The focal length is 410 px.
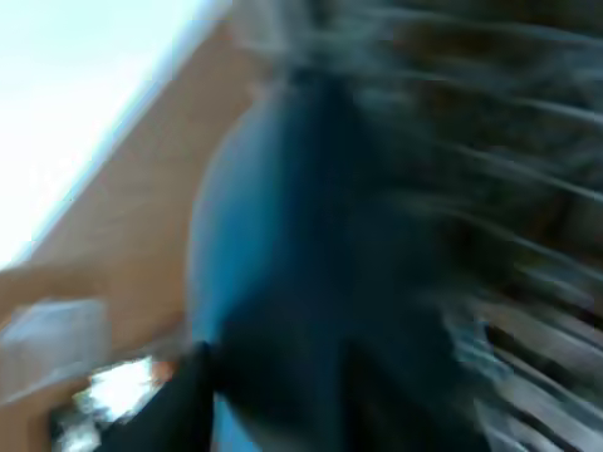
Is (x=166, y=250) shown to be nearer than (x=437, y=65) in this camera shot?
No

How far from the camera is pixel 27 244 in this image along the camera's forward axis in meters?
0.92

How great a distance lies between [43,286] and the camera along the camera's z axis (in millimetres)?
846

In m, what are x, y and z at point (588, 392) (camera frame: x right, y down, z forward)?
(0.160, 0.093, 0.241)

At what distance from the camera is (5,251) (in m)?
0.94

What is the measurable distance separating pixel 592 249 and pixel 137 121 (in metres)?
0.54

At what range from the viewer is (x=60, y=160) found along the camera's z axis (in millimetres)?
646

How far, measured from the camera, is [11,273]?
1.01 metres

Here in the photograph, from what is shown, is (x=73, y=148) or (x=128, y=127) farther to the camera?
(x=73, y=148)

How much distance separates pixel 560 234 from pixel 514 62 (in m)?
0.10

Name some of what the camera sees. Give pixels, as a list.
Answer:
- bowl [285, 226]

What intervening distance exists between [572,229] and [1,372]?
0.95 m

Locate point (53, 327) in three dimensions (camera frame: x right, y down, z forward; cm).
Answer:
(-39.4, 16.1, 61.5)

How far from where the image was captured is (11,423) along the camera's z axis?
0.94 m

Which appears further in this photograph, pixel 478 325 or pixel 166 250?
pixel 166 250

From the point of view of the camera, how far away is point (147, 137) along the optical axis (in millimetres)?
551

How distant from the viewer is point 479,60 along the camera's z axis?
264 millimetres

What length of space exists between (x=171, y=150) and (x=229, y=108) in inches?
4.66
